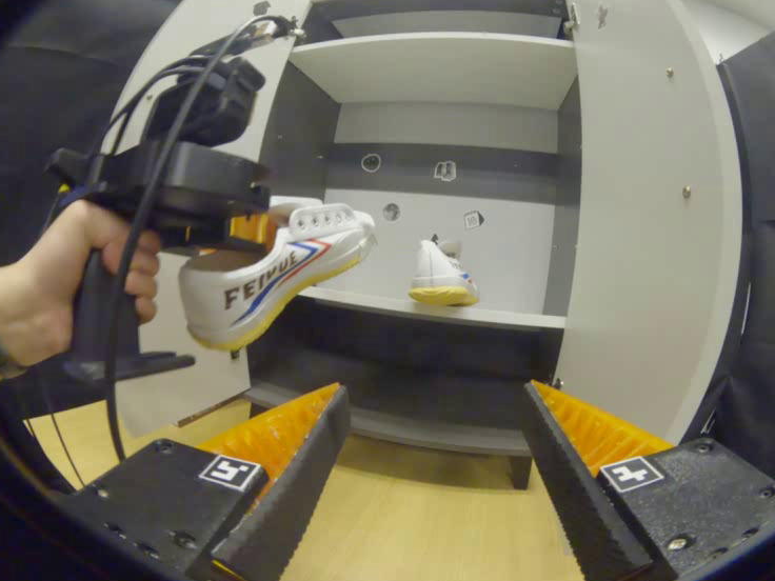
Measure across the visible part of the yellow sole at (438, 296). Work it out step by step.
Physical size: about 8.0 cm
Edge pixels: (410, 296), (475, 296)
Apparent size = 475 - 410 = 65 px
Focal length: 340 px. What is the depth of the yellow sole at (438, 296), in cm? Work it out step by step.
Depth = focal length * physical size / apparent size = 340 * 8.0 / 65 = 41.8 cm
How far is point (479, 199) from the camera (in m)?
0.661
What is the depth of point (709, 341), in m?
0.120
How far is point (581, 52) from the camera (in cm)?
33.7
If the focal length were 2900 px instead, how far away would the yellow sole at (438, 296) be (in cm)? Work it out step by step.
Depth = focal length * physical size / apparent size = 2900 * 8.0 / 65 = 356.9 cm
